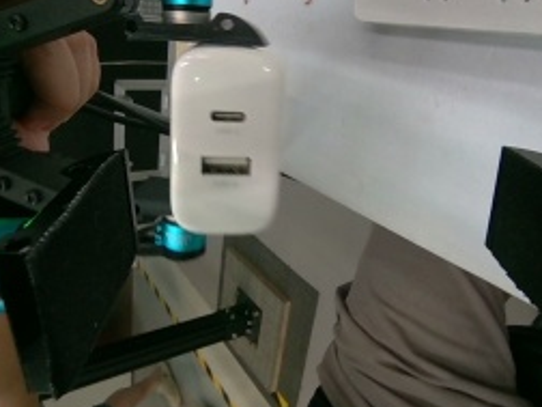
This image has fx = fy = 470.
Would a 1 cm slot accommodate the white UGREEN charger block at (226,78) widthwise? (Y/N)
N
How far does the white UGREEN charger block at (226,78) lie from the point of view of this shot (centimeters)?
about 11.1 cm
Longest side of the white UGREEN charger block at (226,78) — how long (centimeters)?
about 4.8 cm
